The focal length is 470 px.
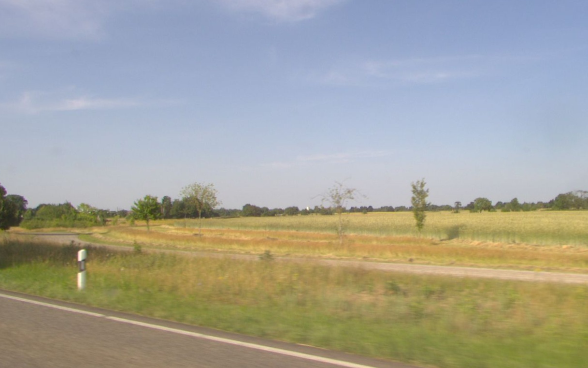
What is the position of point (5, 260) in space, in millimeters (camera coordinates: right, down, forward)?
(-10889, 2846, 19301)

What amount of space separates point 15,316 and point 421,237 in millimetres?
36795

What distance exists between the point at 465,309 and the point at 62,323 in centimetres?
663

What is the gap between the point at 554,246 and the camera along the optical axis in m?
30.1

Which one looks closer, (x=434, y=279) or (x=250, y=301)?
(x=250, y=301)

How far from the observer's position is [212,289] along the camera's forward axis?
1112cm

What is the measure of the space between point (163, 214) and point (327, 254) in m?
32.0

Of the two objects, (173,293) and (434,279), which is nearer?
(173,293)

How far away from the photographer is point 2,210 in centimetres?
5623

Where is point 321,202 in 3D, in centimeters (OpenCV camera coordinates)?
(160, 101, 2729)

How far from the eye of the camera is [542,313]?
303 inches

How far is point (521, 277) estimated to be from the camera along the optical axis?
45.1 feet

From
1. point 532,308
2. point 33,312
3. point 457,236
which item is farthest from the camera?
point 457,236

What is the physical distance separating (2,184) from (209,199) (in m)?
33.1

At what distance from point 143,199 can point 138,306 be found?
1775 inches

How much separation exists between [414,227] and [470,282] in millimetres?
32385

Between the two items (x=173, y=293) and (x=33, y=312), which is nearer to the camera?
(x=33, y=312)

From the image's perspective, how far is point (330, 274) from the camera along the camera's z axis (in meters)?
12.9

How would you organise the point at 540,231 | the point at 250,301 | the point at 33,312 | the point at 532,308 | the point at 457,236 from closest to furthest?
the point at 532,308 → the point at 33,312 → the point at 250,301 → the point at 540,231 → the point at 457,236

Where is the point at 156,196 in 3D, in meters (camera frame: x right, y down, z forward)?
(-14.67, 1.40, 53.50)

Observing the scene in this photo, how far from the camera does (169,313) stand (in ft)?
26.5

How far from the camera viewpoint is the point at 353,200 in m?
27.3

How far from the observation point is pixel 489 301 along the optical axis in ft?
28.9
